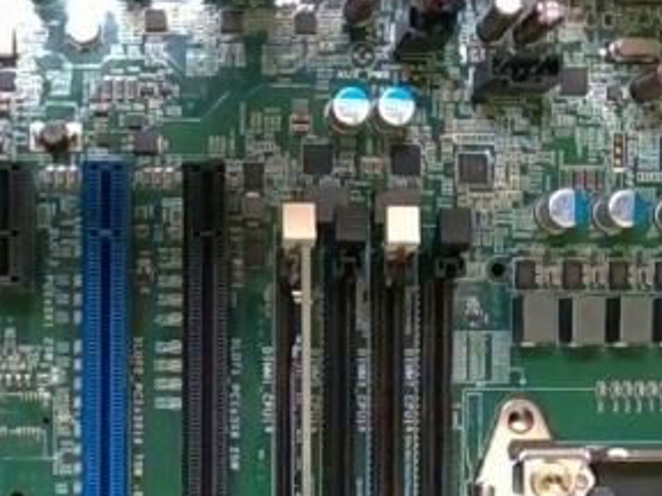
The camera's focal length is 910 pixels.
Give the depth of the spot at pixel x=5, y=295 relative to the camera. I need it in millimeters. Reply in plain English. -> From where the picture was taken, the spot at pixel x=5, y=295 is about 185 millimeters away.
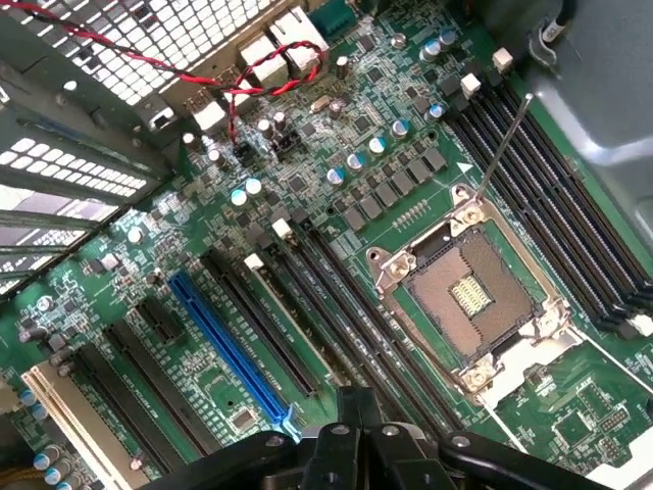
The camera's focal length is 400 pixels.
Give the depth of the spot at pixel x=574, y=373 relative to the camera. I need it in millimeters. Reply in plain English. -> From where the picture was taken, the spot at pixel x=574, y=373 is about 213 millimeters away.
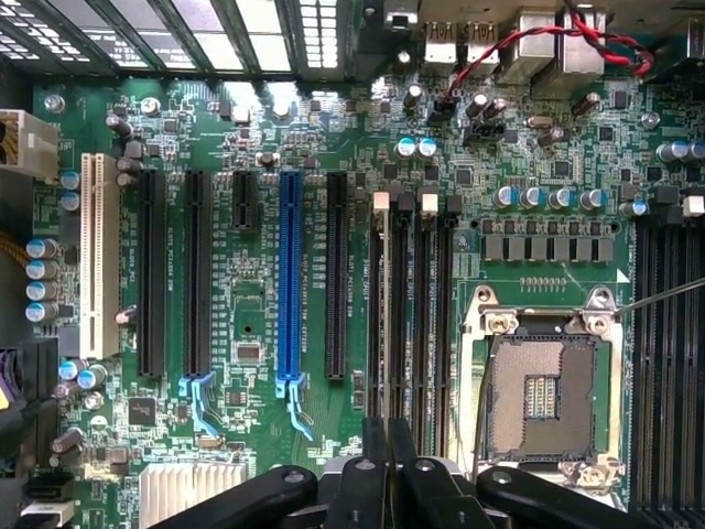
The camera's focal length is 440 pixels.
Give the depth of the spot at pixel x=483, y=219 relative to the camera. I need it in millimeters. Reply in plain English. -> From where the picture was taken, the spot at pixel x=483, y=219 is about 199 millimeters away.
